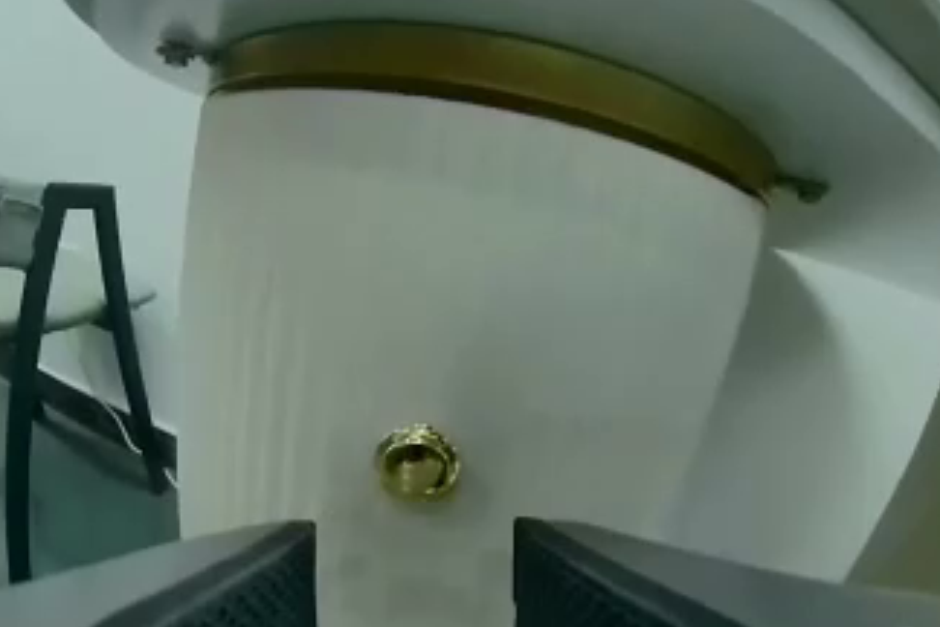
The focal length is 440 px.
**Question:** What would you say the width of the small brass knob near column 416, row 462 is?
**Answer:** 28 mm

